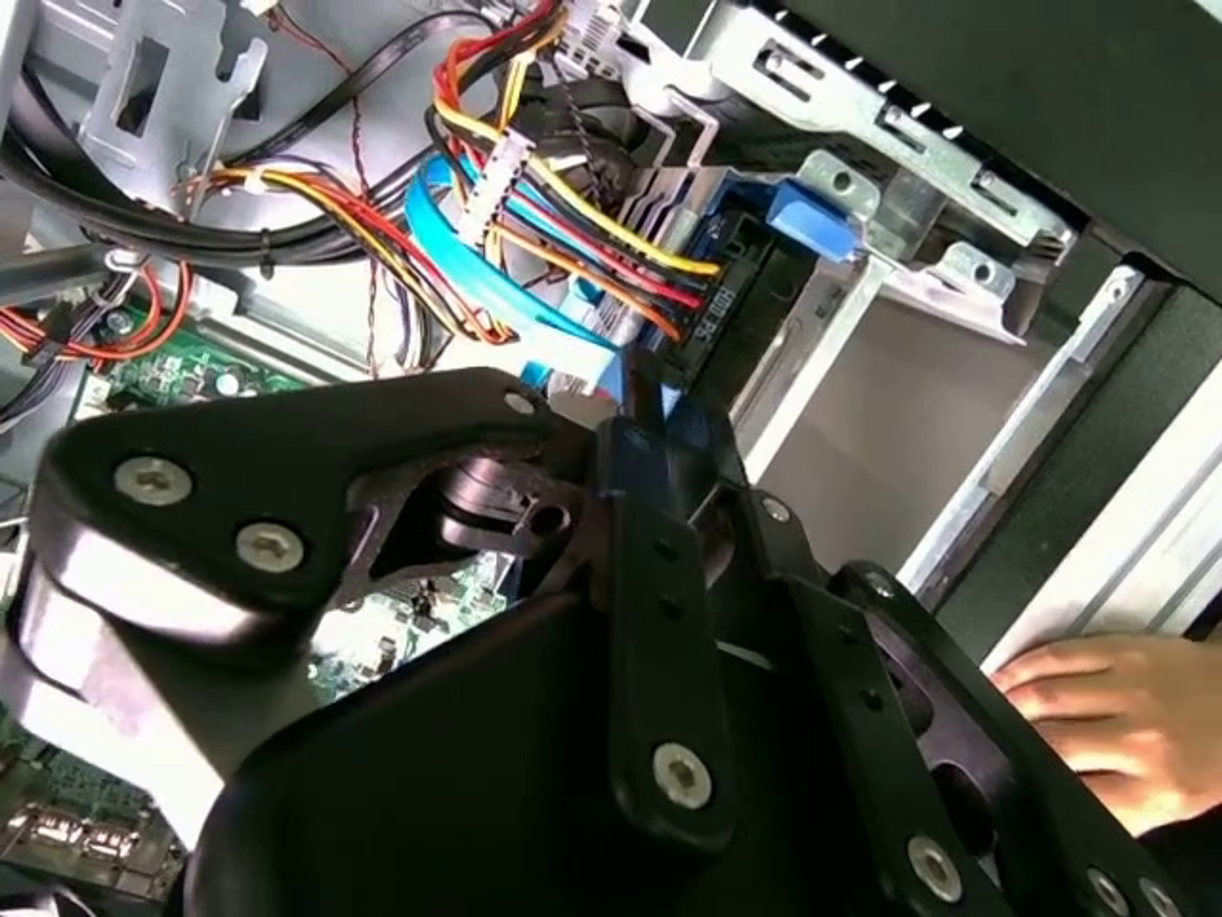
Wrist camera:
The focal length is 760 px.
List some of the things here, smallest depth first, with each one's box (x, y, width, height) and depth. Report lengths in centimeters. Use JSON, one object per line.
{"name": "blue plastic latch", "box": [768, 181, 89, 81], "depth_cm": 14.2}
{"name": "black cable", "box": [8, 69, 118, 134], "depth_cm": 16.2}
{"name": "black cable", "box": [0, 42, 521, 227], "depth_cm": 19.7}
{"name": "black cable", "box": [233, 11, 262, 153], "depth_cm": 25.5}
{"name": "black cable", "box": [391, 283, 58, 88], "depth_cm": 27.8}
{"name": "green circuit board", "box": [82, 329, 224, 87], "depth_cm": 28.2}
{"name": "green circuit board", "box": [46, 753, 105, 70], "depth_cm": 34.0}

